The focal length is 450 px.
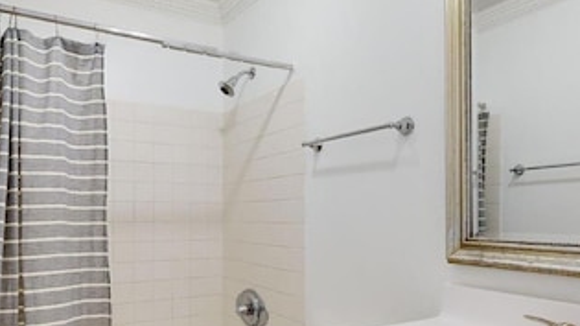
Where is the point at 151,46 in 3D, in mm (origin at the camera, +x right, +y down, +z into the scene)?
(-759, -614, 2444)

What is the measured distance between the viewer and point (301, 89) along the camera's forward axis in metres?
2.00

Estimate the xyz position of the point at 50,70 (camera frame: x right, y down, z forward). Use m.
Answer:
(-0.82, -0.31, 1.50)

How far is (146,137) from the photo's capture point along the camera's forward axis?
2.38 metres

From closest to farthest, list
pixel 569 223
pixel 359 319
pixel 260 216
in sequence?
pixel 569 223
pixel 359 319
pixel 260 216

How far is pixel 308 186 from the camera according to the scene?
6.26ft

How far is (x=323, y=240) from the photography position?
5.88ft

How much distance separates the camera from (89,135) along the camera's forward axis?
5.06 ft

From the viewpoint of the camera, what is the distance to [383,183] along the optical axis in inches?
61.0

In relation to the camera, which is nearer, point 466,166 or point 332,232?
point 466,166

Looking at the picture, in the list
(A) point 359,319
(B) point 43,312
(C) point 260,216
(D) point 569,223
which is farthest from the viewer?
(C) point 260,216

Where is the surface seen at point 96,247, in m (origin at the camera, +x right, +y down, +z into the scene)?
(-0.68, 0.30, 1.49)

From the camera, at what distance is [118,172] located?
7.52ft

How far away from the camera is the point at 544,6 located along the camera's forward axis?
1.24 metres

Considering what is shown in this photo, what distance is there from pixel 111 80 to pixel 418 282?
1.79 meters

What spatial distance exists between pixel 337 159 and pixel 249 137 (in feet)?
2.42

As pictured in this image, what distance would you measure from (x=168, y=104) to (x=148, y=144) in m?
0.26

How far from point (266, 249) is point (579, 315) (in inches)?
53.7

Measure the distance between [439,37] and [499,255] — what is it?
0.64 m

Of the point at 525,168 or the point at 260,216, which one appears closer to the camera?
the point at 525,168

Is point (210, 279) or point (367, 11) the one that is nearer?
point (367, 11)

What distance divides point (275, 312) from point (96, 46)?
134cm

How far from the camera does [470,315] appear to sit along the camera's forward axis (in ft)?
3.88
